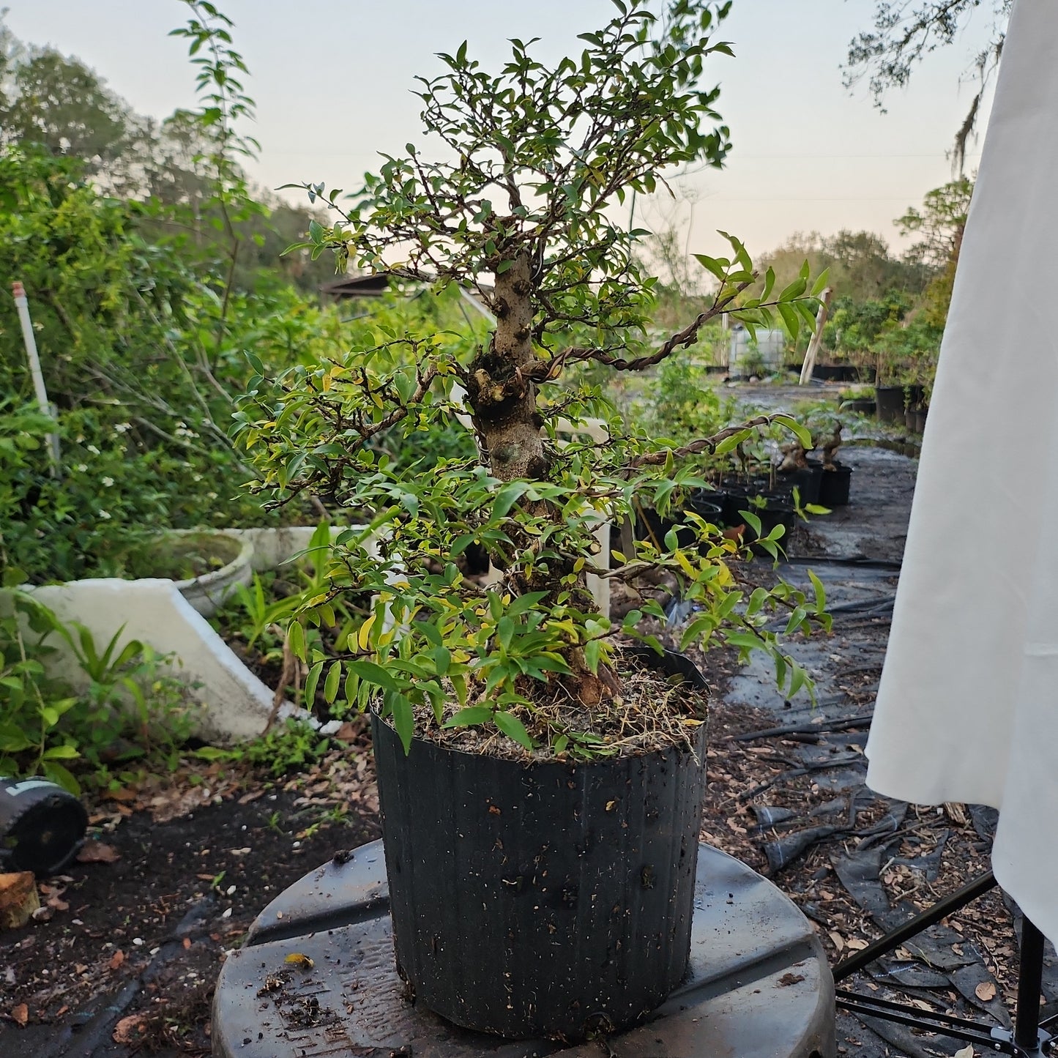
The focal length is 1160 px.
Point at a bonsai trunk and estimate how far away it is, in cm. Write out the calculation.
Position in the image: (520, 433)
Opposite edges: (498, 271), (584, 703)
Size in the image = √((584 − 498)² + (703 − 271)²) = 440 px
True size ≈ 39.3 cm
Depth = focal length × true size ÷ size in the image = 1160 × 39.3 ÷ 440 = 103.6 cm
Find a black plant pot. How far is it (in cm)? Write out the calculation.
Position in the image: (539, 880)
Opposite edges: (387, 870), (692, 893)
Size in the image = √((692 − 387)² + (893 − 870)²) = 306 px
True size ≈ 25.1 cm
Depth = focal length × true size ÷ size in the image = 1160 × 25.1 ÷ 306 = 95.2 cm
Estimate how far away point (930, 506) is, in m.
0.931
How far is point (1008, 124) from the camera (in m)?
0.885
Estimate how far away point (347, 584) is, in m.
0.936
